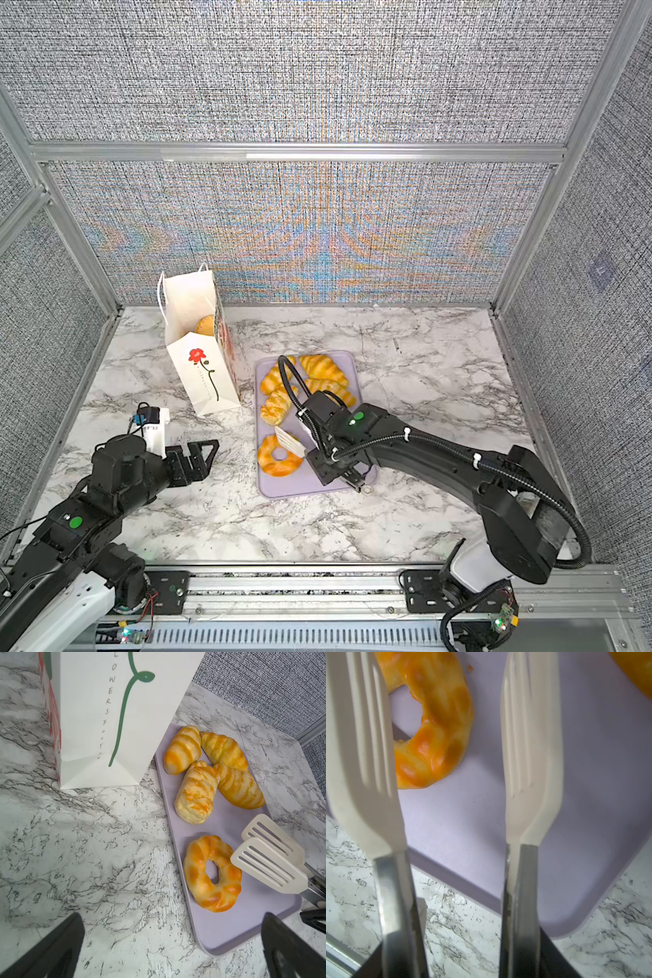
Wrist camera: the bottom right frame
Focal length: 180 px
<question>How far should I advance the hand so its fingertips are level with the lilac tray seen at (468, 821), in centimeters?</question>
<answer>~7.9 centimeters</answer>
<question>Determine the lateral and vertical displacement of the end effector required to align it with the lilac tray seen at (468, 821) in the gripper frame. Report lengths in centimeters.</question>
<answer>Right by 0.3 centimeters / up by 0.5 centimeters</answer>
